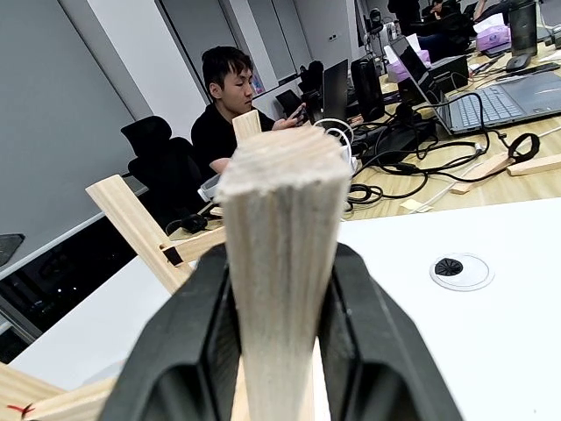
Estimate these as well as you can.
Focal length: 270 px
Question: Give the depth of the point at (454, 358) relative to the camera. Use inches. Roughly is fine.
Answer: 9

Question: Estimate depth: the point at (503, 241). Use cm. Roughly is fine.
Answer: 29

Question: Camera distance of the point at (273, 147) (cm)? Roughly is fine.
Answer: 7

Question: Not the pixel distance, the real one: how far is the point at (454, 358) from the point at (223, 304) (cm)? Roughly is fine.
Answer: 24

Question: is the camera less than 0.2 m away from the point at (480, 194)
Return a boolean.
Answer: false

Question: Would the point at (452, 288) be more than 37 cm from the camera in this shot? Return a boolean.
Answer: false

